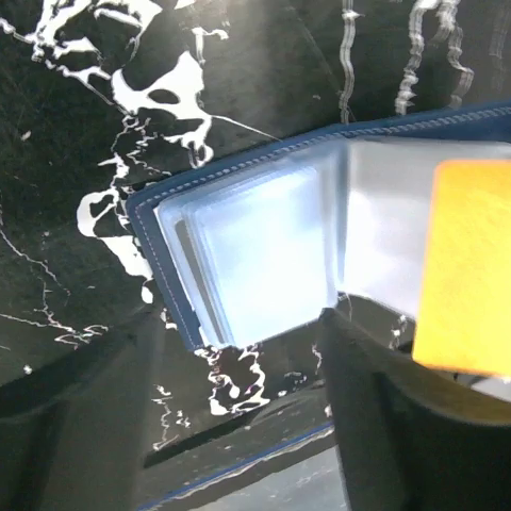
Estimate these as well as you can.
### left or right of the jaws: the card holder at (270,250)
Right.

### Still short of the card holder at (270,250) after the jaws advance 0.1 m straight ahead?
No.

